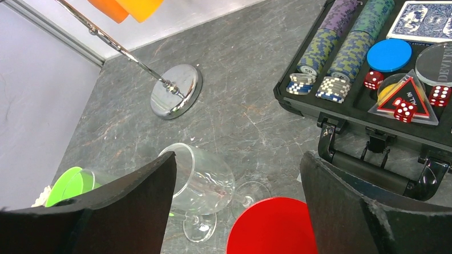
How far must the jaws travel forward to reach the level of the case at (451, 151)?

0.055 metres from the fingertips.

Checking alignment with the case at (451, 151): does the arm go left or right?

Right for the case at (451, 151).

